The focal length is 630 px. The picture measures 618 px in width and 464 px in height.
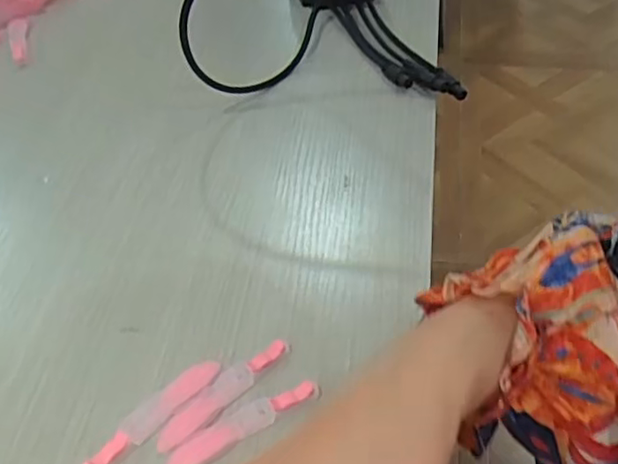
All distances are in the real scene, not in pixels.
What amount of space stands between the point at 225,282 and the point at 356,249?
0.081m

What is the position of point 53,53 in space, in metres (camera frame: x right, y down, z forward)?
(-0.214, -0.150, 0.566)

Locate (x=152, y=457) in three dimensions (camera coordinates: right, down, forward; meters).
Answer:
(-0.074, 0.108, 0.303)

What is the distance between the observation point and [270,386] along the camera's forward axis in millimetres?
323

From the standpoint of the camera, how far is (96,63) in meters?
0.556

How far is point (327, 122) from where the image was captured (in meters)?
0.466

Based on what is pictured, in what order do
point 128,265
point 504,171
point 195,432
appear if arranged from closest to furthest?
point 195,432 < point 128,265 < point 504,171

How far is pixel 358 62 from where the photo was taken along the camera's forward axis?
50.9cm

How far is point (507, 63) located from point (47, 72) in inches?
58.83

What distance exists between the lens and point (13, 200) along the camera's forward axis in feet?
1.431

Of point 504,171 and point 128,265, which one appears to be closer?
point 128,265

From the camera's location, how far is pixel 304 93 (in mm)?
489

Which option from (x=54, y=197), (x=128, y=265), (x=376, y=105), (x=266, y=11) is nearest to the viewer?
(x=128, y=265)

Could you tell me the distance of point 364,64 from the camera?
506 millimetres

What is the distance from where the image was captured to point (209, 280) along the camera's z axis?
1.233ft

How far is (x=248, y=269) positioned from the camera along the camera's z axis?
0.377m

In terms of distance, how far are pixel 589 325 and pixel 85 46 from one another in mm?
489

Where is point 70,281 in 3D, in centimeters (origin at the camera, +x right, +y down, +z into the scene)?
(-13.8, 3.0, 38.4)

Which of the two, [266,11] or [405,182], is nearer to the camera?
[405,182]

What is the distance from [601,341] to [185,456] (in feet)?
0.658

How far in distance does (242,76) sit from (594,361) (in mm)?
476

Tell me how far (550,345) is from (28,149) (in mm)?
384

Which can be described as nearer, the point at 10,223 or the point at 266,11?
the point at 10,223
